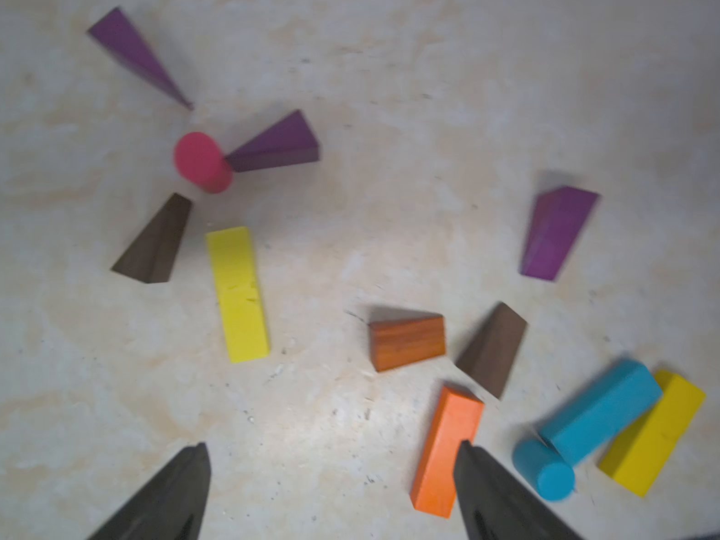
If a flashlight at the orange bar @ [460, 409] were aimed straight at the yellow bar @ [232, 253], which way across the photo would its beam point, left or right? Answer: left
Suppose the yellow bar @ [232, 253] stays put and the orange bar @ [460, 409] is blown toward it. Would the orange bar @ [460, 409] drift to the right in the photo? Answer: no
Using the usual image convention with the origin at the top-left corner, which has a greater row index: the yellow bar @ [232, 253] or the orange bar @ [460, 409]? Answer: the orange bar
